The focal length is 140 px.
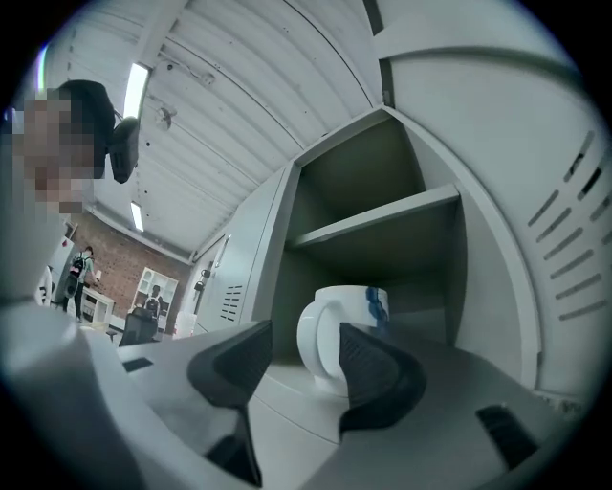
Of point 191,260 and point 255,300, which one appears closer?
point 255,300

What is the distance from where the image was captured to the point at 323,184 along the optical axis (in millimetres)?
379

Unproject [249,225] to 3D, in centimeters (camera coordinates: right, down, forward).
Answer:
(-13.7, -5.7, 33.4)

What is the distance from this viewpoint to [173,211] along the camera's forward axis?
2.176m

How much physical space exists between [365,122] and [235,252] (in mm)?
406

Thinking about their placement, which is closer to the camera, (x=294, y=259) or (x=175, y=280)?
(x=294, y=259)

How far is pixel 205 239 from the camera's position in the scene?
309.5 cm

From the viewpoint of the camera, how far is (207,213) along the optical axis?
2.246 metres

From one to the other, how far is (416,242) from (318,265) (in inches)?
8.07

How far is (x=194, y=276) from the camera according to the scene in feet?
10.736

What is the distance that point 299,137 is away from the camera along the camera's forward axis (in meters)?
1.166

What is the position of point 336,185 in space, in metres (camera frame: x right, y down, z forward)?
(0.084, -0.176, 0.377)

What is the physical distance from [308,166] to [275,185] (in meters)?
0.097

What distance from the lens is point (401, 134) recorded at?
8.96 inches

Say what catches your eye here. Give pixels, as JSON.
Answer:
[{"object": "cup", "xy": [354, 307]}]

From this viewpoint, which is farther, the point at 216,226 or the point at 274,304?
the point at 216,226

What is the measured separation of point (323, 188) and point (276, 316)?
13.55 inches

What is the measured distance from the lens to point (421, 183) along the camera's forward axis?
0.276 meters
